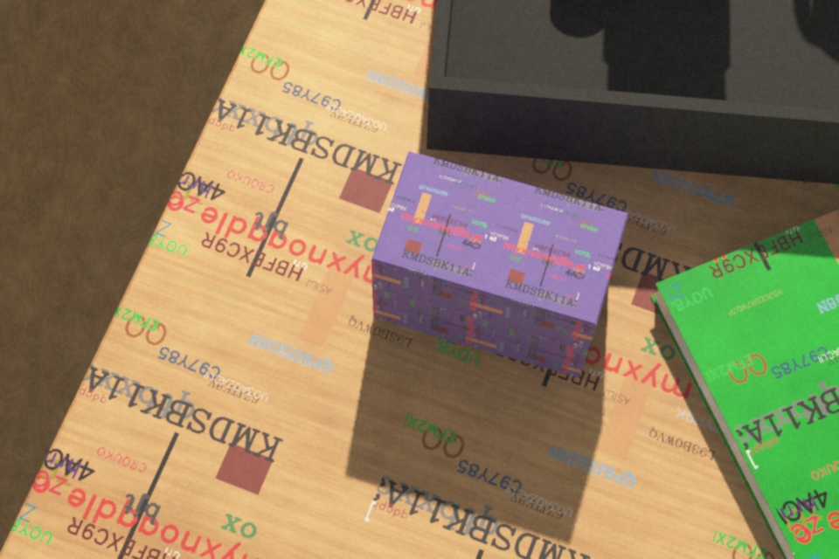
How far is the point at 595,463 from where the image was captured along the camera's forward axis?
91.9 centimetres

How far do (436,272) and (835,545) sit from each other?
0.804ft

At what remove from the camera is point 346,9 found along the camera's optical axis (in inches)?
39.95

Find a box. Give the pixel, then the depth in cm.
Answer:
(495, 263), 86.7 cm

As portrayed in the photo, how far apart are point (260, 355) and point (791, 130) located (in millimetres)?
306

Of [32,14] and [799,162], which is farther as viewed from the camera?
[32,14]

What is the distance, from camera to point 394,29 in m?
1.010

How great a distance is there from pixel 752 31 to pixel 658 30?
5.5cm

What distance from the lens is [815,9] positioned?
101.5 centimetres

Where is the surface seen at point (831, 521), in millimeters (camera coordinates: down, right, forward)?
(123, 209, 889)

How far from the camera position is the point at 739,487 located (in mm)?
916

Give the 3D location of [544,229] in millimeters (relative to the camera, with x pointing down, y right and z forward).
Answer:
(-25, 62, 874)

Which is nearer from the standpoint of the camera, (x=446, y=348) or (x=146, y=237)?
(x=446, y=348)

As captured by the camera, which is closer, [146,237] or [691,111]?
[691,111]

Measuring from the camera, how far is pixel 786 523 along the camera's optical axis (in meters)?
0.888

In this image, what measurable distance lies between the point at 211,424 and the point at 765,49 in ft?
1.250

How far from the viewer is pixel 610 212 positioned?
34.56 inches

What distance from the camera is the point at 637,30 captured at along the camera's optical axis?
1009 millimetres
